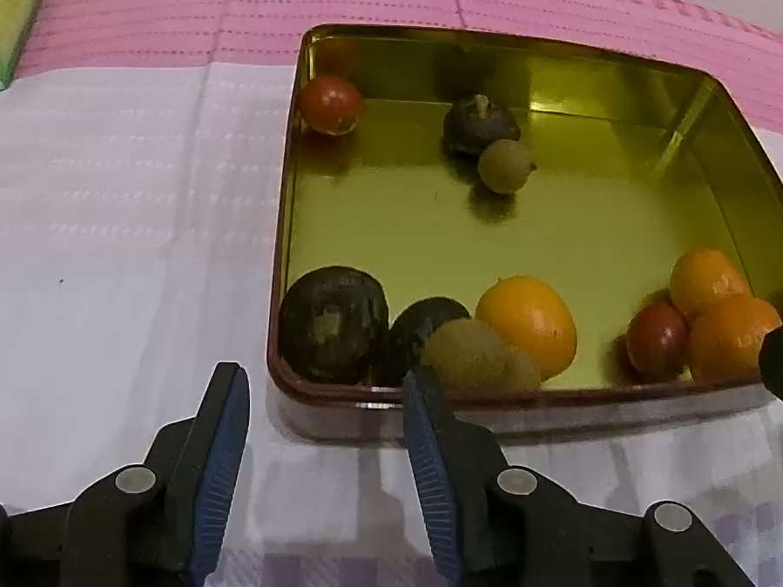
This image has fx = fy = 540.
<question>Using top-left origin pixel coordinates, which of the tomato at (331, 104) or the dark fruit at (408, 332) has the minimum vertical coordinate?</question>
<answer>the tomato</answer>
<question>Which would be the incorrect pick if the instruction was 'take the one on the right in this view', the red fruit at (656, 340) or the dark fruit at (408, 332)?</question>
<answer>the dark fruit</answer>
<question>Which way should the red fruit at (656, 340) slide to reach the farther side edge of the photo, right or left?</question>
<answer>left</answer>
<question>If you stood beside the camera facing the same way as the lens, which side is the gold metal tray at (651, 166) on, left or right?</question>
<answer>right</answer>
